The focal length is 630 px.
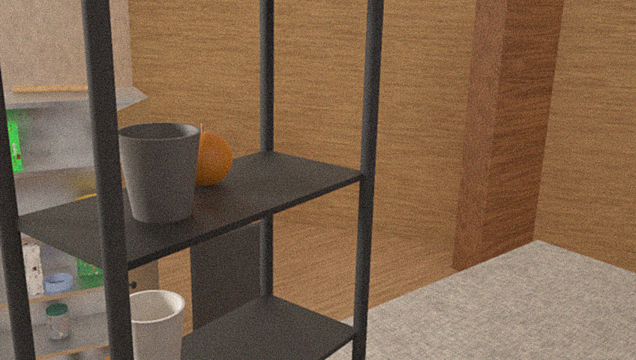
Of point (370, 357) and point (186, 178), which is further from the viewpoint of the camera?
point (370, 357)

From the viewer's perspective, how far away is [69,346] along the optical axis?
2390 millimetres

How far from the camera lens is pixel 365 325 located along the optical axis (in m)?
0.818

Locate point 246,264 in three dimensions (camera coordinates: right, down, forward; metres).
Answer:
(-0.336, 0.396, 2.950)

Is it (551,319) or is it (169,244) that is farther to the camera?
(551,319)

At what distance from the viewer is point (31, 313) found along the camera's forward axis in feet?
8.246

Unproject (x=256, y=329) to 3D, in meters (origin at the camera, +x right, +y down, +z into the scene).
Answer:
(-0.080, 0.195, 0.821)

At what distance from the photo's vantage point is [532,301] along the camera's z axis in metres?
1.394

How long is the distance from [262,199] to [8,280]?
254 millimetres

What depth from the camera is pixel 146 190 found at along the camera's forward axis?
0.568 m

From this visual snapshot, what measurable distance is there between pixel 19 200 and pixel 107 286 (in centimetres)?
212.6

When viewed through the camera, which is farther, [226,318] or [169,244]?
[226,318]

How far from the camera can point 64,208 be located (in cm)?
61.4

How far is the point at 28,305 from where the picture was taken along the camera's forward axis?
0.610m

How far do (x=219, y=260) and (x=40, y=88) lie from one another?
106.1 centimetres

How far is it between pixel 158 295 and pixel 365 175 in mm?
277

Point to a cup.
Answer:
[160, 169]

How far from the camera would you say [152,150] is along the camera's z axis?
55.2cm
